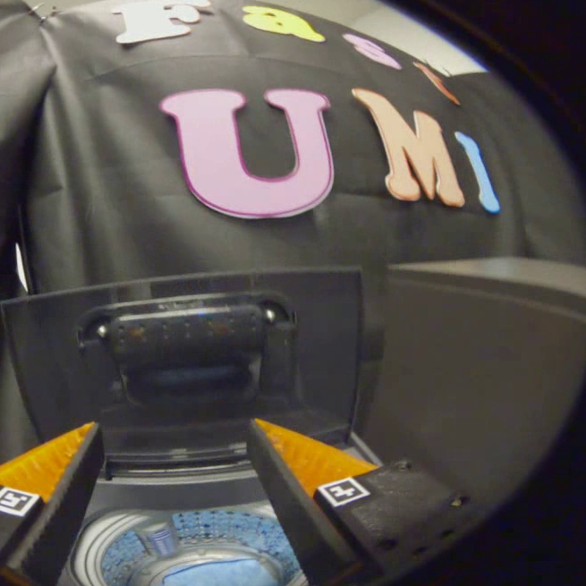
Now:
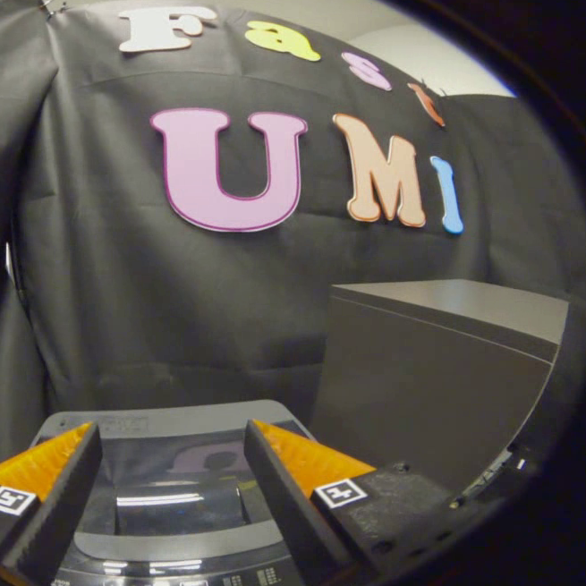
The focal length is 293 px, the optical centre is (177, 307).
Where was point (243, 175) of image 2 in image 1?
[269, 155]
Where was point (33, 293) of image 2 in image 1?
[45, 296]
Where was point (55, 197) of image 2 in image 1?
[63, 192]
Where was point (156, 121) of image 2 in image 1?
[166, 105]
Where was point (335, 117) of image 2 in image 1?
[355, 92]
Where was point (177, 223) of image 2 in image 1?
[201, 212]
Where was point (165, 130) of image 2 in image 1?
[177, 113]
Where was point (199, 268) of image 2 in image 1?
[229, 260]
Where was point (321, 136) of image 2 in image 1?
[345, 111]
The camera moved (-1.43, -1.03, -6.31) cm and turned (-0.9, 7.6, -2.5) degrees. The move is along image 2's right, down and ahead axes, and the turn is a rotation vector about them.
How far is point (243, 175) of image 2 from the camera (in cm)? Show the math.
Same point in image 1: (269, 155)
Lens distortion: too large to triangulate
Estimated depth: about 49.3 cm
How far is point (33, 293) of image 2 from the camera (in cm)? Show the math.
Same point in image 1: (45, 296)
Lens distortion: too large to triangulate
Estimated depth: about 47.8 cm
